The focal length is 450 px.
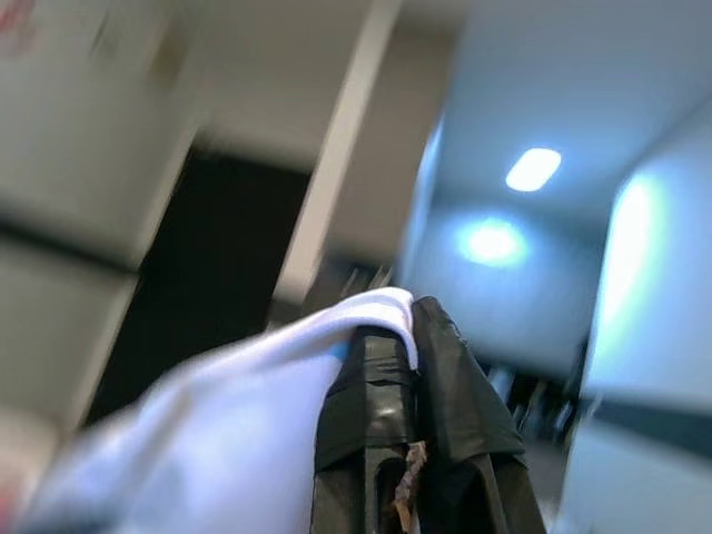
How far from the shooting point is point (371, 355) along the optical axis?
78 mm

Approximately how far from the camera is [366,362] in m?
0.076

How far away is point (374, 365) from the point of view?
0.247ft

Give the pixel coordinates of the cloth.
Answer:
[224, 446]
